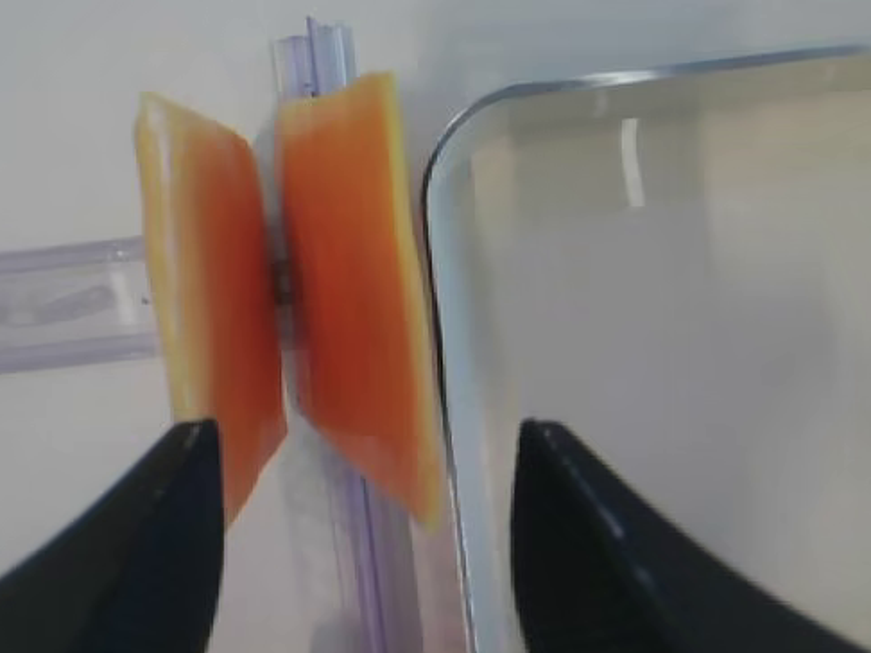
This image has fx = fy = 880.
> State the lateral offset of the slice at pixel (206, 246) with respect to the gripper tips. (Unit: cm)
left 3.2 centimeters
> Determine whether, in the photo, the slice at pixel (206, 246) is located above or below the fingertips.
above
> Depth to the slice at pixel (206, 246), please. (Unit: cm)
17.7 centimeters
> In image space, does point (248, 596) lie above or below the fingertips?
below
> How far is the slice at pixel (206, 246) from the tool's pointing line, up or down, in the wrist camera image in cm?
up 0.7 centimeters
